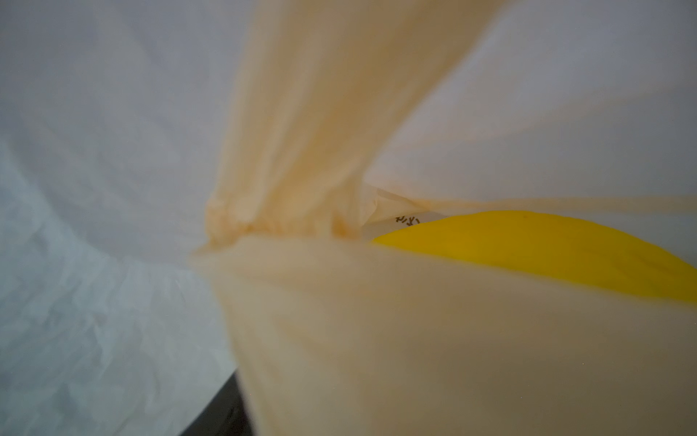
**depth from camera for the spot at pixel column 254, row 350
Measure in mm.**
About 82 millimeters.

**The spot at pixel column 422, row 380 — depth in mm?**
The camera is 84 millimeters from the spot at pixel column 422, row 380.

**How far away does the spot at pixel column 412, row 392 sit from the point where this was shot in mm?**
It's about 79 millimeters away.

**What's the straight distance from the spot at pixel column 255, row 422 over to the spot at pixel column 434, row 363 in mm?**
55 millimeters or so.

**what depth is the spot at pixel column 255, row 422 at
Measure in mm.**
The depth is 69 millimeters.

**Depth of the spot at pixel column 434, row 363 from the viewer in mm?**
That's 77 millimeters.

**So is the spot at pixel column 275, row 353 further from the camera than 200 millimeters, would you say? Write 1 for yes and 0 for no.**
0

